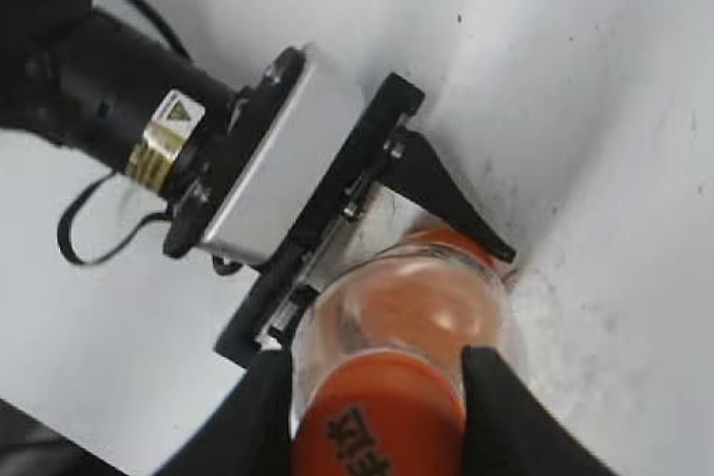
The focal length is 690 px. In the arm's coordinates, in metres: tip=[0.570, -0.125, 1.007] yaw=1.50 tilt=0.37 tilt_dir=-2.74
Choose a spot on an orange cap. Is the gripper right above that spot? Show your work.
Orange cap: pixel (382, 466)
Where the gripper would land: (380, 405)
Error right in the image ≈ 0.003 m
Error up in the image ≈ -0.003 m
Image right, in the arm's axes = (cos(yaw), sin(yaw)) = (cos(1.50), sin(1.50)) = (0.071, 0.997)
Image up, in the arm's axes = (-sin(yaw), cos(yaw)) = (-0.997, 0.071)
Move = error right * image right + error up * image up = 0.003 * (0.071, 0.997) + (-0.003) * (-0.997, 0.071) = (0.003, 0.003) m
Goal = tip + move = (0.570, -0.125) + (0.003, 0.003) = (0.573, -0.122) m
Length of the move = sqrt(0.003^2 + 0.003^2) = 0.004 m
Lined up (within 0.02 m)? 0.004 < 0.02, so yes
